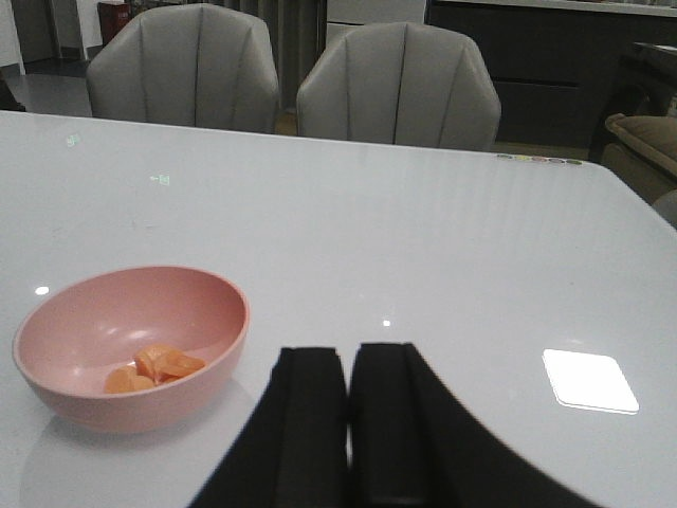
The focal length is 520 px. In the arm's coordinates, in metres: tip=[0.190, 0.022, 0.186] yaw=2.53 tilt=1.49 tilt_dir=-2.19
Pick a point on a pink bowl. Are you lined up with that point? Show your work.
Pink bowl: at (88, 330)
Going straight down, the gripper lands at: (349, 384)
Error right in the image ~ -0.167 m
Error up in the image ~ 0.197 m
Image right, in the arm's axes = (cos(yaw), sin(yaw)) = (cos(2.53), sin(2.53)) = (-0.819, 0.574)
Image up, in the arm's axes = (-sin(yaw), cos(yaw)) = (-0.574, -0.819)
Move = error right * image right + error up * image up = -0.167 * (-0.819, 0.574) + 0.197 * (-0.574, -0.819) = (0.024, -0.257) m
Target = tip + move = (0.190, 0.022) + (0.024, -0.257) = (0.214, -0.235) m
Length of the move = sqrt(0.024**2 + (-0.257)**2) = 0.258 m
Lined up (within 0.02 m)? 0.258 >= 0.02, so no
